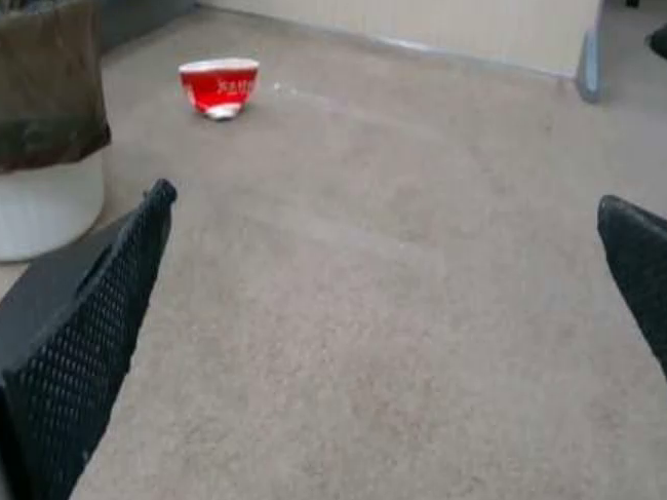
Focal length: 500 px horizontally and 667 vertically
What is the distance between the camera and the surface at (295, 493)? Looks like 46.8 cm.
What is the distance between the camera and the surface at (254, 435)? Looks like 50.8 cm.
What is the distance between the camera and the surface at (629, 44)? Looks like 167.1 cm.
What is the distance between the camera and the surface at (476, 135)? Looks like 105.9 cm.
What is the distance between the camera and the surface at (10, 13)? Looks like 55.2 cm.
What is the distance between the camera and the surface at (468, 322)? Looks like 64.0 cm.
